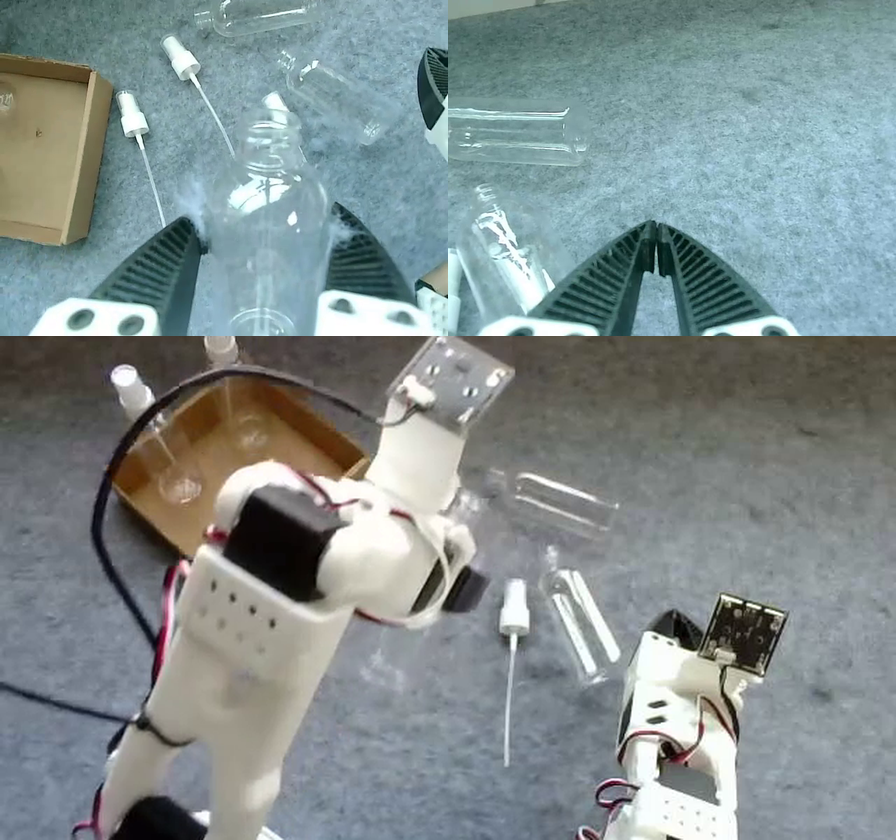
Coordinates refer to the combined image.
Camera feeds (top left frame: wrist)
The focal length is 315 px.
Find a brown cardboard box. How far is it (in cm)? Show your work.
Position in the image: (83, 161)
Endpoints: (34, 242), (58, 60)
Size in the image = sqrt((58 - 34)^2 + (242 - 60)^2) = 184 px
Real size ≈ 15.7 cm
Distance = focal length * real size / size in the image = 315 * 15.7 / 184 = 26.9 cm
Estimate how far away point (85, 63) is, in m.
0.32
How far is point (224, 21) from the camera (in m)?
0.31
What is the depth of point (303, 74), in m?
0.30
